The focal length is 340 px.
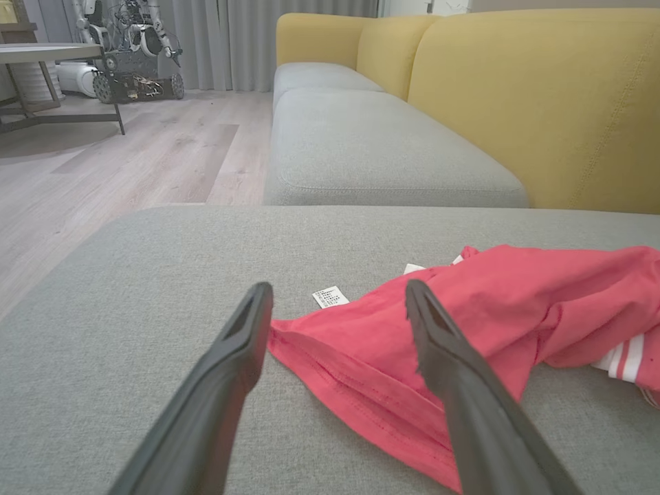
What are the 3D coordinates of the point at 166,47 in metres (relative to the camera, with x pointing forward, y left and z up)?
(2.843, 1.364, 1.678)

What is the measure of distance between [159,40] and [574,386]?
3.54 m

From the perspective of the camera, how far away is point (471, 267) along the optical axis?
10.68 inches

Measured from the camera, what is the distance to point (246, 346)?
81mm

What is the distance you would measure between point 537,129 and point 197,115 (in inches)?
92.59

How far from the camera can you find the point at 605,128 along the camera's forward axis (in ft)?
1.98

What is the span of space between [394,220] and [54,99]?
317.6 centimetres

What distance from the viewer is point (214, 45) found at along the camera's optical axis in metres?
3.26

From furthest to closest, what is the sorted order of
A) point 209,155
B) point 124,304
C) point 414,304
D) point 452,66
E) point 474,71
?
point 209,155, point 452,66, point 474,71, point 124,304, point 414,304

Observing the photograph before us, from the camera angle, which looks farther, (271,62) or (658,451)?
(271,62)

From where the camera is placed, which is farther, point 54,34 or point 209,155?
point 54,34

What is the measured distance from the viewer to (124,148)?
1798mm

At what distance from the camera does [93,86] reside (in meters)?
2.68

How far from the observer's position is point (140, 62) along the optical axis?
2792 millimetres

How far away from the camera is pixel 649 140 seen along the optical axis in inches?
23.41

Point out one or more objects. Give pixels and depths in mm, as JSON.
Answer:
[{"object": "round-topped table", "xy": [0, 55], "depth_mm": 1436}]

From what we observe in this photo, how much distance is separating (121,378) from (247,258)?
0.16m

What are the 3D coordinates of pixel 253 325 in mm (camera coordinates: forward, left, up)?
(86, 20, -20)
